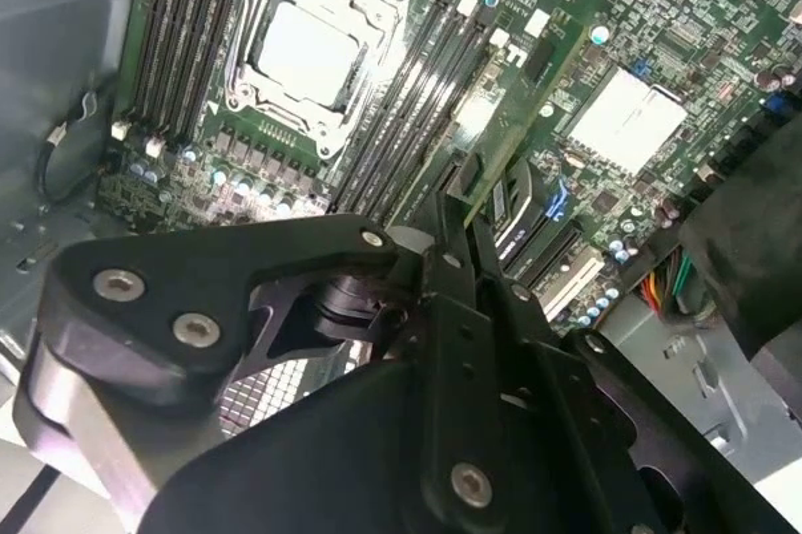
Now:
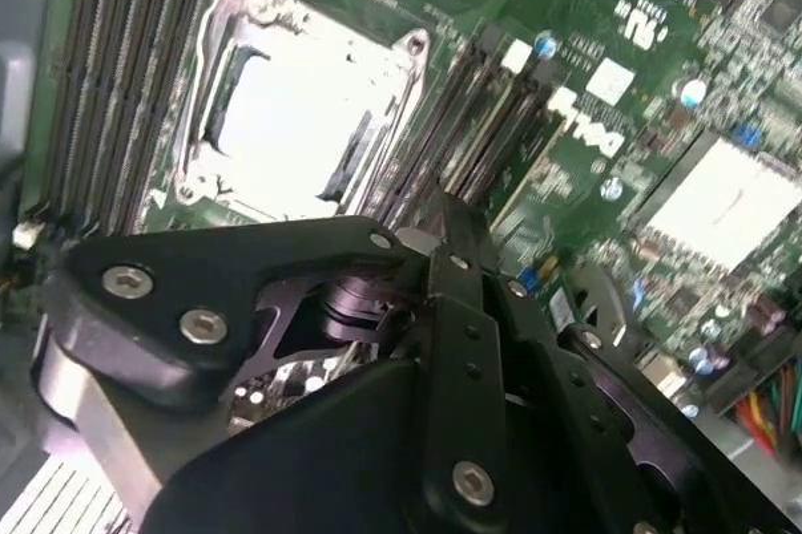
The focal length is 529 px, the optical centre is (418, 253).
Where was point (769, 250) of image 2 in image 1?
[669, 162]
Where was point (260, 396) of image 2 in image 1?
hidden
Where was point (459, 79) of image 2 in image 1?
[430, 21]
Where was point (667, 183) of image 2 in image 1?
[585, 105]
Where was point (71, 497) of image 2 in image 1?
hidden
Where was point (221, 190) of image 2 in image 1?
[259, 101]
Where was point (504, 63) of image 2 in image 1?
[459, 9]
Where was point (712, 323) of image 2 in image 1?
[629, 221]
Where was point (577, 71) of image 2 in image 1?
[518, 16]
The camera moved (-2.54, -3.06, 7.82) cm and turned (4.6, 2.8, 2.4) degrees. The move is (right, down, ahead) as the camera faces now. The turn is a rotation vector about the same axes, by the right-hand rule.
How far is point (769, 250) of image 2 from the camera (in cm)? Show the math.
In image 1: (669, 162)
Lens distortion: small
Without the rotation = (669, 162) rotated by (-4.6, -2.8, -2.4) degrees = (632, 197)
Shift in x = 632 - 769 = -137 px
Pixels from centre = 632 - 418 = 214 px
Depth = (focal length * move right - pixels from centre * move ahead) / shift = (529 * (-2.54) - 214 * 7.82) / (-137) = (-1343.66 - 1673.48) / (-137) = -3017.14 / (-137) = 22.0 cm
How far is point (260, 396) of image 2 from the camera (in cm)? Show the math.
In image 1: hidden, so can't triangulate
Depth: about 25.9 cm
